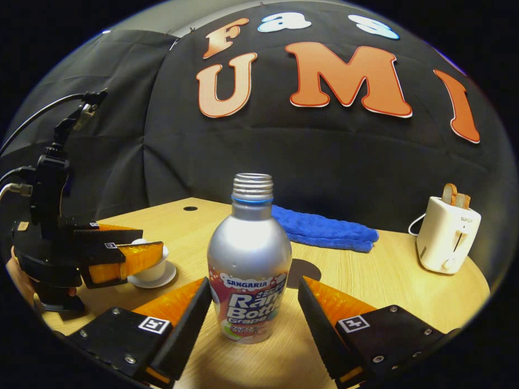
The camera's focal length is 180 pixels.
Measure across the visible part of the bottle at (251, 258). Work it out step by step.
Physical size ≈ 5.8 cm
Edge pixels: (207, 258), (292, 258)
Size in the image = 292 - 207 = 85 px
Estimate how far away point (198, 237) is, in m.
0.44
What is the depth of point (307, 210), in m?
0.57
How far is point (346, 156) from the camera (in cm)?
44.0
